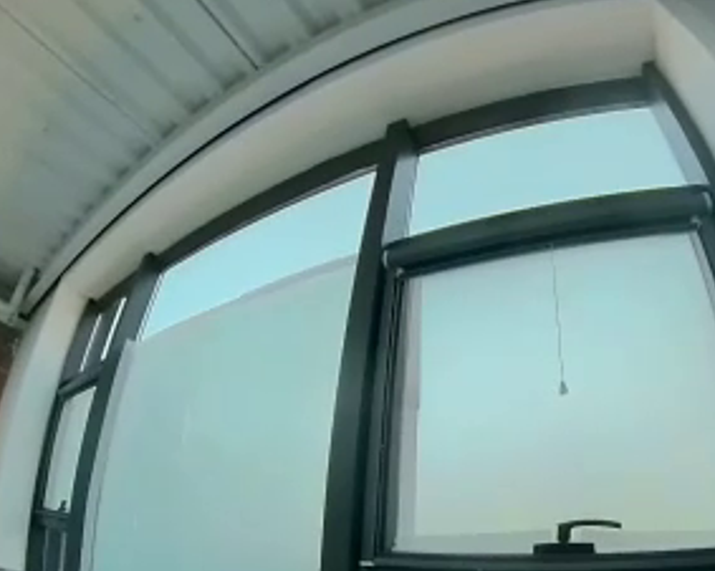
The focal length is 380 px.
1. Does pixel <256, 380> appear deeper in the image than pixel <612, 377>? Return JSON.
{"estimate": true}
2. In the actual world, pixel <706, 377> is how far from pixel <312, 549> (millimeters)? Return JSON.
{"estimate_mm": 999}
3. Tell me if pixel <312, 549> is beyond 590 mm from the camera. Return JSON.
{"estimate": true}
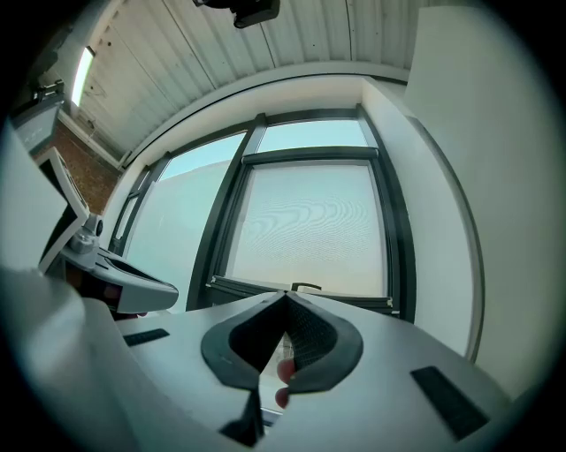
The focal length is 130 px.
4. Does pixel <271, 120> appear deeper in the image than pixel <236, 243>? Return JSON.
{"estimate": true}
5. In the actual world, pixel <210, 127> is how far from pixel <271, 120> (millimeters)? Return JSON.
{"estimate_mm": 747}
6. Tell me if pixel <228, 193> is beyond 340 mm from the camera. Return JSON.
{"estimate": true}
